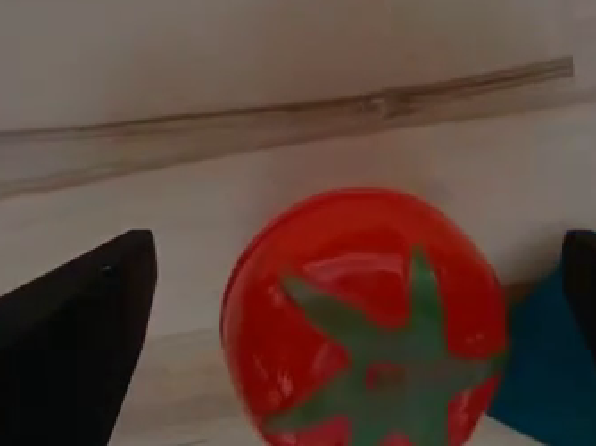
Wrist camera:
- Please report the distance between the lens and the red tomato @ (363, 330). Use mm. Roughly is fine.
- around 95 millimetres
